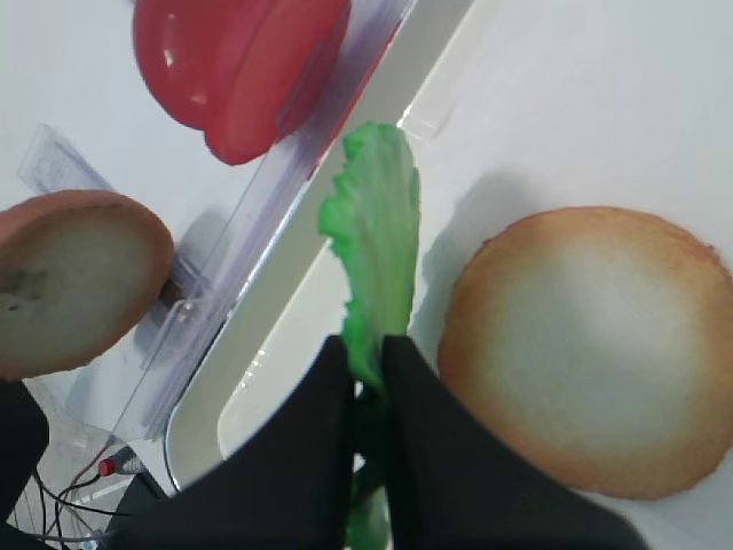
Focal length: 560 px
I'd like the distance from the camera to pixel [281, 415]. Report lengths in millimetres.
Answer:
about 85 millimetres
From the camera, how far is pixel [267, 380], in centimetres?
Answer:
about 25.9 centimetres
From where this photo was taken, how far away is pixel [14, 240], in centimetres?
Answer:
about 20.7 centimetres
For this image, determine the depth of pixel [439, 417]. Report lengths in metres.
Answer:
about 0.084 metres
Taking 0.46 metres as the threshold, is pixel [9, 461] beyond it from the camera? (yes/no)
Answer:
no
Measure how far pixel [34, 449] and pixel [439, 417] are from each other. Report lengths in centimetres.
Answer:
about 37.0 centimetres
